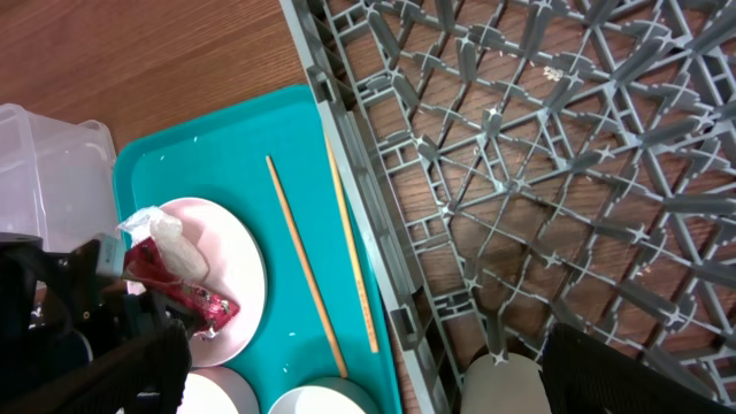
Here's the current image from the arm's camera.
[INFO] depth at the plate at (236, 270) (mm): 408
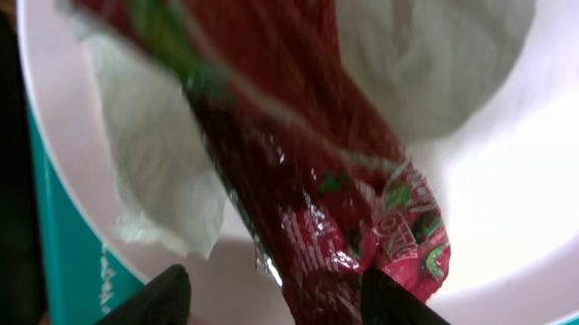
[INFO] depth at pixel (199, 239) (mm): 115
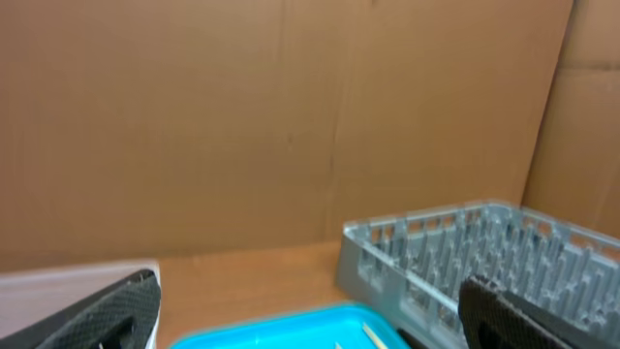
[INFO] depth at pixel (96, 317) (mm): 68
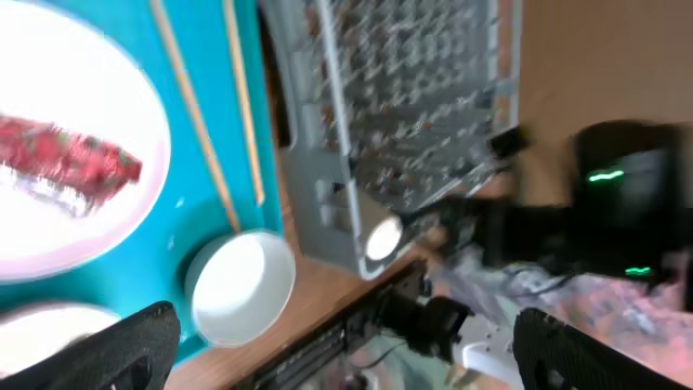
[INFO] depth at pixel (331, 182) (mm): 390
